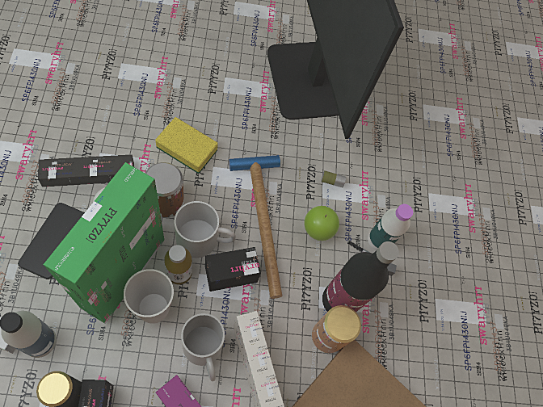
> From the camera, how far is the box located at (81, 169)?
around 107.8 cm
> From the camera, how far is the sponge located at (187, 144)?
around 113.7 cm
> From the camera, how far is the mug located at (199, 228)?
around 109.3 cm
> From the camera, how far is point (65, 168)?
around 107.5 cm
